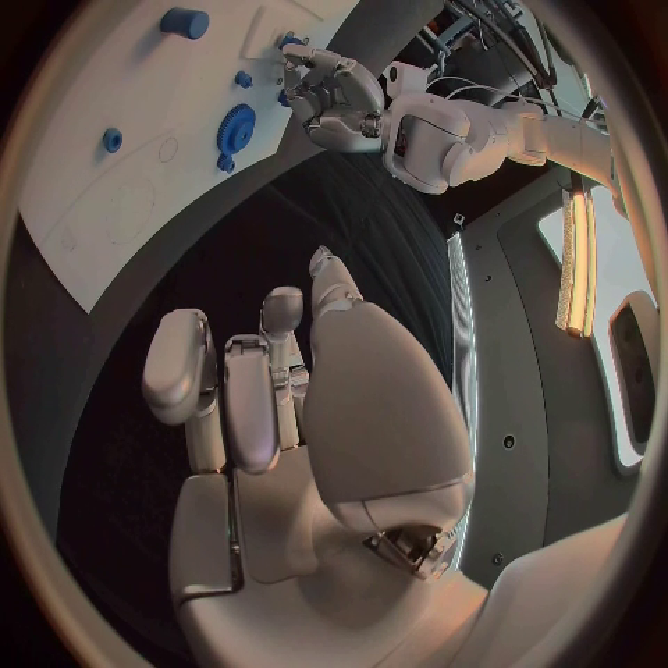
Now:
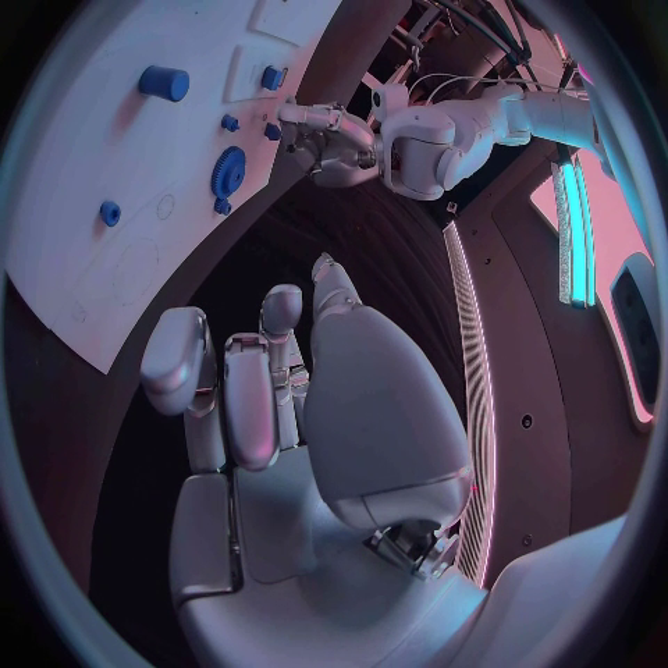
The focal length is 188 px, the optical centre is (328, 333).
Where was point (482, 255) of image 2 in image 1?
[483, 271]
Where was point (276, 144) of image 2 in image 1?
[288, 112]
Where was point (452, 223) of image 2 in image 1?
[458, 234]
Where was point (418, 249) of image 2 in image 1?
[420, 253]
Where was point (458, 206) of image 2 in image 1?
[465, 219]
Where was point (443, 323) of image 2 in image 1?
[436, 330]
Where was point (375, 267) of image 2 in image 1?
[374, 261]
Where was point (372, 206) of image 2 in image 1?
[379, 201]
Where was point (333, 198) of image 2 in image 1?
[341, 185]
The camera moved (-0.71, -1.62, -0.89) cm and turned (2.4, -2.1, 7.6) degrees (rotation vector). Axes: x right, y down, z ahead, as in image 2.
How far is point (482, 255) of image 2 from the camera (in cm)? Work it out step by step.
Same point in image 1: (483, 271)
Lens distortion: too large to triangulate
Depth ≈ 168.6 cm
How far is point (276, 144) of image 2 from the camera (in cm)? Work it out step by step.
Same point in image 1: (288, 112)
Lens distortion: too large to triangulate
Depth ≈ 26.8 cm
